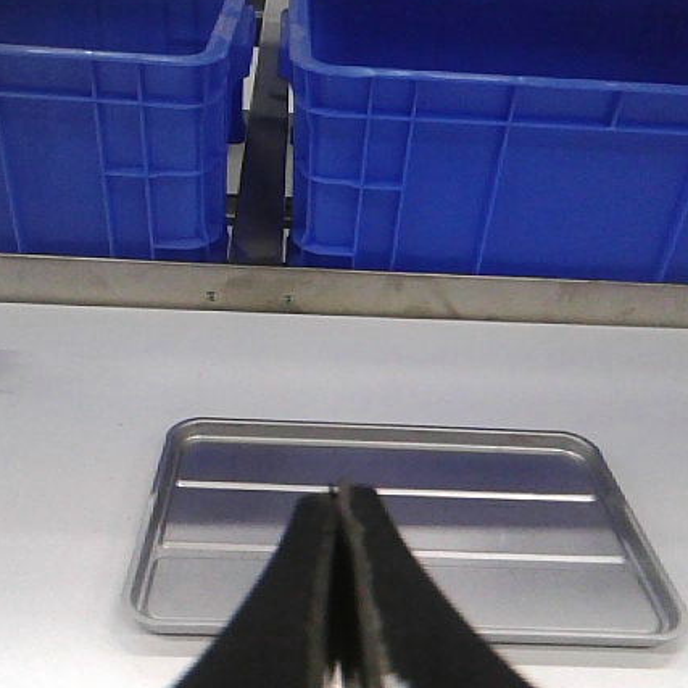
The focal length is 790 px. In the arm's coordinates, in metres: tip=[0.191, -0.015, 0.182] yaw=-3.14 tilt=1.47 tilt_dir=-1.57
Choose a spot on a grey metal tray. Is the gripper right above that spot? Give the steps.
Grey metal tray: pixel (237, 453)
Spot straight below the gripper: below the image
Error right in the image ≈ -0.049 m
Error up in the image ≈ 0.268 m
Image right, in the arm's axes = (cos(yaw), sin(yaw)) = (cos(-3.14), sin(-3.14)) = (-1.000, -0.002)
Image up, in the arm's axes = (-sin(yaw), cos(yaw)) = (0.002, -1.000)
Move = error right × image right + error up × image up = -0.049 × (-1.000, -0.002) + 0.268 × (0.002, -1.000) = (0.050, -0.268) m
Goal = tip + move = (0.191, -0.015) + (0.050, -0.268) = (0.241, -0.283) m
Distance to move = √(0.050² + (-0.268)²) = 0.273 m
Lined up (within 0.02 m)? 0.273 ≥ 0.02, so no
